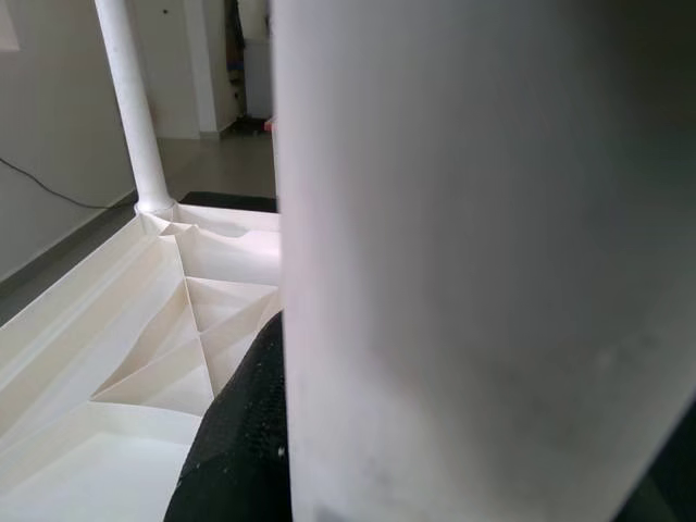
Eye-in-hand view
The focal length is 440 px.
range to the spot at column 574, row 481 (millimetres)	60
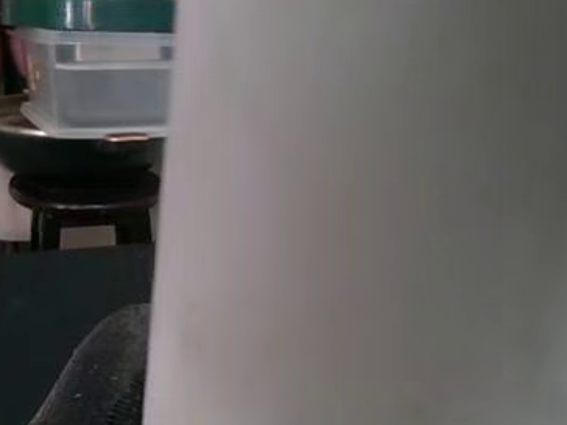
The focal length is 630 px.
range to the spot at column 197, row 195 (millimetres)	56
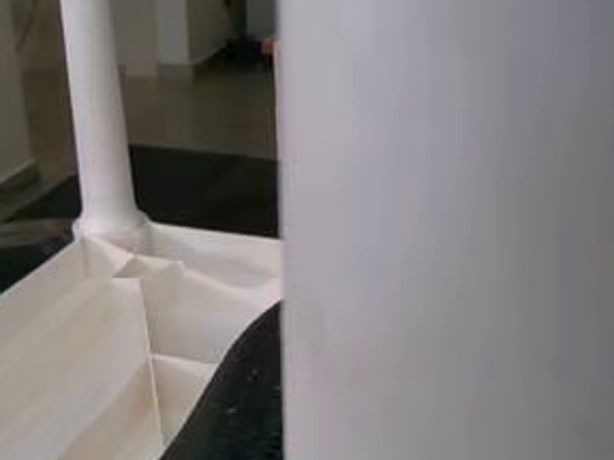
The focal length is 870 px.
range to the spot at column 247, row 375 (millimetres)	80
